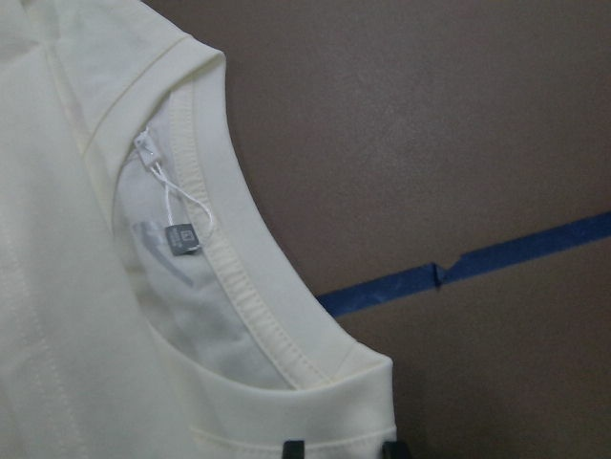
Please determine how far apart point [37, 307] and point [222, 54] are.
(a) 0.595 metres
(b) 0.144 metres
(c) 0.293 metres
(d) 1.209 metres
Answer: b
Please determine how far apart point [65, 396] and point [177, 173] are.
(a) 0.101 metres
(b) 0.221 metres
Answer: a
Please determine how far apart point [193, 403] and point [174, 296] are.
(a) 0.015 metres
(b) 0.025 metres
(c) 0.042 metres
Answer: c
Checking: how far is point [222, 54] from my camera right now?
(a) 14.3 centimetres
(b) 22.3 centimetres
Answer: b
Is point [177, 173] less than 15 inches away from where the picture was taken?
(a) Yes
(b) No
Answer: a
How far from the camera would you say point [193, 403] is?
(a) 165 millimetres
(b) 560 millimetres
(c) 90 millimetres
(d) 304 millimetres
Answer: a
